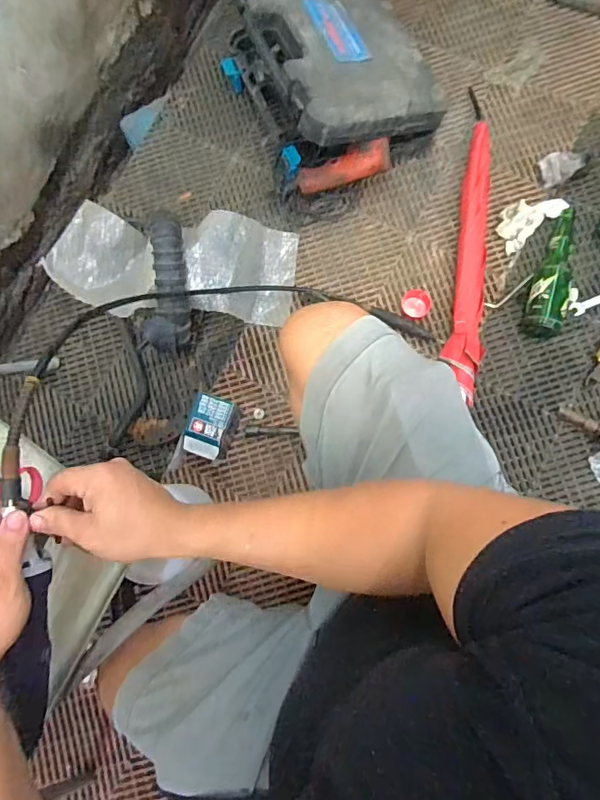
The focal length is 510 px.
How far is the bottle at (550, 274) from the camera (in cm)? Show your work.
Opposite edges: (571, 207), (536, 338)
Actual size ≈ 24.8 cm
Apparent size = √((571 − 536)² + (338 − 207)²) = 136 px
Distance from the camera = focal length × actual size / apparent size = 510 × 24.8 / 136 = 93.0 cm
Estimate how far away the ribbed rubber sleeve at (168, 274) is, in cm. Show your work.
Opposite edges: (173, 216), (164, 352)
Actual size ≈ 23.7 cm
Apparent size = √((173 − 164)² + (352 − 216)²) = 136 px
Distance from the camera = focal length × actual size / apparent size = 510 × 23.7 / 136 = 88.9 cm
